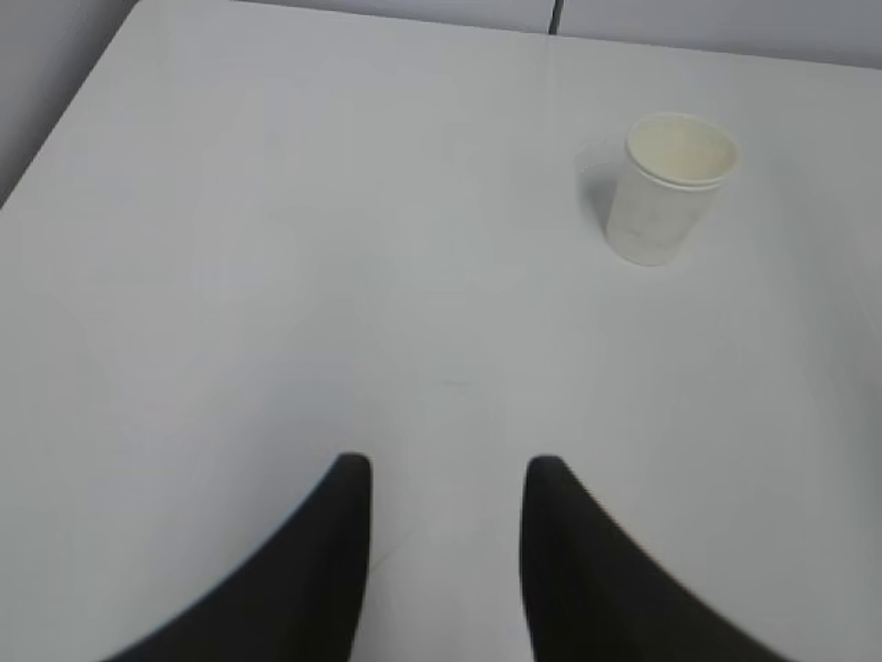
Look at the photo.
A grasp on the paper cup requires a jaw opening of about 60 millimetres.
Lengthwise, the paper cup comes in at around 104 millimetres.
